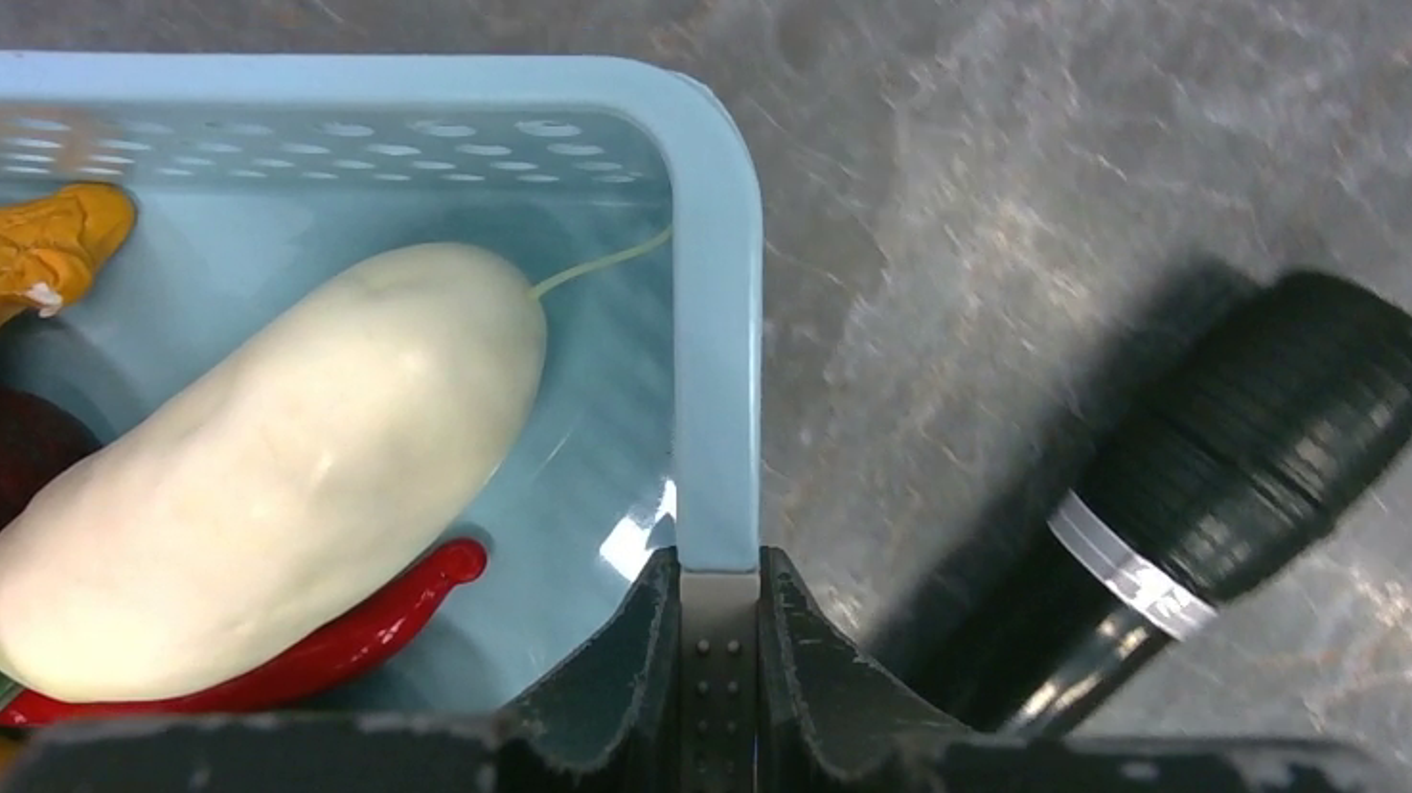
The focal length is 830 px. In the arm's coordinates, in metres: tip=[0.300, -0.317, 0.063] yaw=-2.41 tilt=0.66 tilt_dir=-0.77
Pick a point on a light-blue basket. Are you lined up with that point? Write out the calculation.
Light-blue basket: pixel (299, 163)
Spot straight below the gripper: (736, 492)
Error right in the image ≈ -0.078 m
Error up in the image ≈ 0.072 m
Image right, in the arm's axes = (cos(yaw), sin(yaw)) = (cos(-2.41), sin(-2.41)) = (-0.744, -0.668)
Image up, in the arm's axes = (-sin(yaw), cos(yaw)) = (0.668, -0.744)
Move = error right × image right + error up × image up = -0.078 × (-0.744, -0.668) + 0.072 × (0.668, -0.744) = (0.106, -0.001) m
Target = tip + move = (0.300, -0.317) + (0.106, -0.001) = (0.406, -0.318) m
Distance to move = √(0.106² + (-0.001)²) = 0.106 m
Lined up (within 0.02 m)? 0.106 ≥ 0.02, so no
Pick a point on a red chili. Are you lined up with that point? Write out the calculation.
Red chili: pixel (372, 631)
Spot straight below the gripper: (736, 492)
Error right in the image ≈ -0.080 m
Error up in the image ≈ -0.025 m
Image right, in the arm's axes = (cos(yaw), sin(yaw)) = (cos(-2.41), sin(-2.41)) = (-0.744, -0.668)
Image up, in the arm's axes = (-sin(yaw), cos(yaw)) = (0.668, -0.744)
Move = error right × image right + error up × image up = -0.080 × (-0.744, -0.668) + (-0.025) × (0.668, -0.744) = (0.043, 0.072) m
Target = tip + move = (0.300, -0.317) + (0.043, 0.072) = (0.343, -0.245) m
Distance to move = √(0.043² + 0.072²) = 0.084 m
Lined up (within 0.02 m)? 0.084 ≥ 0.02, so no
